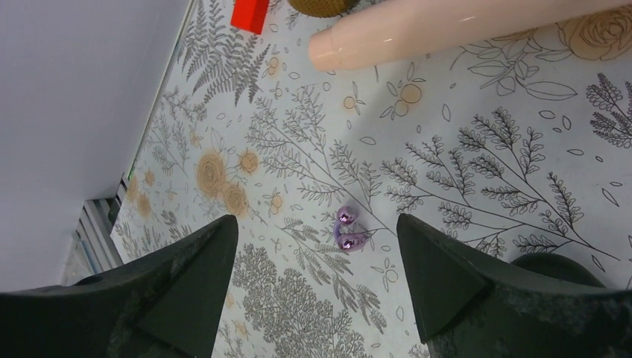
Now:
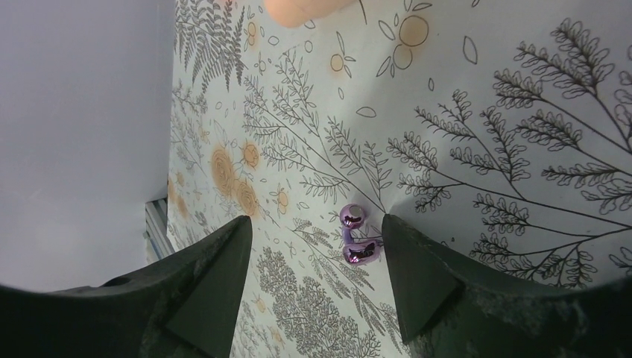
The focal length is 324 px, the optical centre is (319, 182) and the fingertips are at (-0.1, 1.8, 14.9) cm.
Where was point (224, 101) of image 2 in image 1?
[229, 114]
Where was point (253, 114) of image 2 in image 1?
[260, 128]
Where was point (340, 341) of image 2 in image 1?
[312, 323]
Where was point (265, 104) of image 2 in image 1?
[275, 122]
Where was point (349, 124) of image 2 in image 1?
[352, 147]
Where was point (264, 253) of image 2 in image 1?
[244, 250]
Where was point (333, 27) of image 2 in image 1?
[350, 78]
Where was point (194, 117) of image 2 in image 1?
[187, 122]
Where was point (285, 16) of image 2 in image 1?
[323, 63]
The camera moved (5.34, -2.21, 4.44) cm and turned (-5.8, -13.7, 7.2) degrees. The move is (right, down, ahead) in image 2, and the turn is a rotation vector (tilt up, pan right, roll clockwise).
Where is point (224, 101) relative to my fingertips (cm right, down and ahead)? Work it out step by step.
Match in image 1: (229, 114)
Lens distortion: small
Corrected for the turn = (229, 114) rotated by (5.8, 13.7, -7.2) degrees = (298, 89)
Shift in x = 298 - 224 = 74 px
Pixels from centre = 298 - 319 = -21 px
Depth = (focal length × move right - pixels from centre × move ahead) / shift = (324 × 5.34 - (-21) × 4.44) / 74 = (1730.16 - (-93.24)) / 74 = 1823.4 / 74 = 24.6 cm
Right of the camera = (x - centre x) × depth / focal length = (224 - 319) × 24.6 / 324 = -7.2 cm
Down from the camera = (y - centre y) × depth / focal length = (101 - 182) × 24.6 / 324 = -6.2 cm
Offset = (right, down, depth) - fingertips = (-7.2, -6.2, 24.6) - (-0.1, 1.8, 14.9) = (-7.1, -8.0, 9.7) cm
Is that point where the fingertips would close? no
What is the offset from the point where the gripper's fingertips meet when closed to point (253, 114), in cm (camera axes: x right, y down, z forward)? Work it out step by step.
Match in image 1: (260, 128)
Lens distortion: small
Corrected for the turn = (260, 128) rotated by (5.8, 13.7, -7.2) degrees = (329, 98)
Shift in x = 329 - 253 = 76 px
Pixels from centre = 329 - 319 = 10 px
Depth = (focal length × move right - pixels from centre × move ahead) / shift = (324 × 5.34 - 10 × 4.44) / 76 = (1730.16 - 44.4) / 76 = 1685.76 / 76 = 22.2 cm
Right of the camera = (x - centre x) × depth / focal length = (253 - 319) × 22.2 / 324 = -4.5 cm
Down from the camera = (y - centre y) × depth / focal length = (114 - 182) × 22.2 / 324 = -4.7 cm
Offset = (right, down, depth) - fingertips = (-4.5, -4.7, 22.2) - (-0.1, 1.8, 14.9) = (-4.4, -6.5, 7.3) cm
Is that point where the fingertips would close? no
